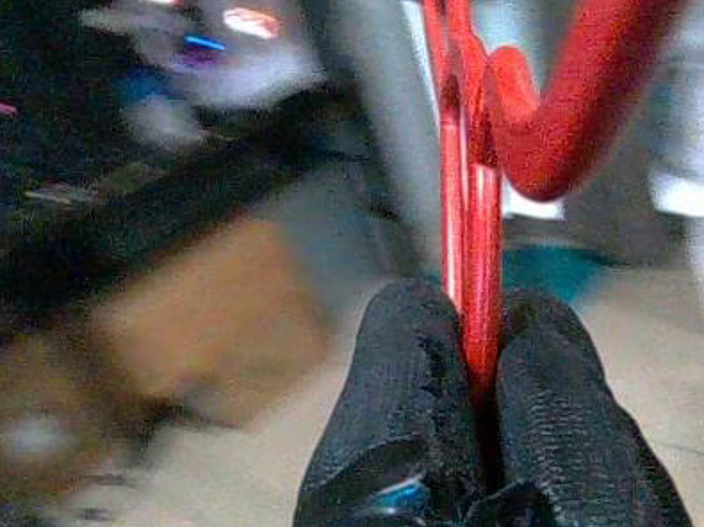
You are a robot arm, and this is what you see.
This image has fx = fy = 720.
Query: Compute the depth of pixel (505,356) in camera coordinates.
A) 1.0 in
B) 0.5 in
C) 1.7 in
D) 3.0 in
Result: D
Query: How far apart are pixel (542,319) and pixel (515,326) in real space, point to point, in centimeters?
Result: 0.3 cm
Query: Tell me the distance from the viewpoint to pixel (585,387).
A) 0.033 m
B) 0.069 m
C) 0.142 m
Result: B
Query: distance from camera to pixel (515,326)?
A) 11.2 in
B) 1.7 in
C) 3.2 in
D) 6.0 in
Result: C
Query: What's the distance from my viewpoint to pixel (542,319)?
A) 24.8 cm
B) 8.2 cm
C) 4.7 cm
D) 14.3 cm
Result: B
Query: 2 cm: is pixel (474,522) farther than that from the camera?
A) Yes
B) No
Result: A
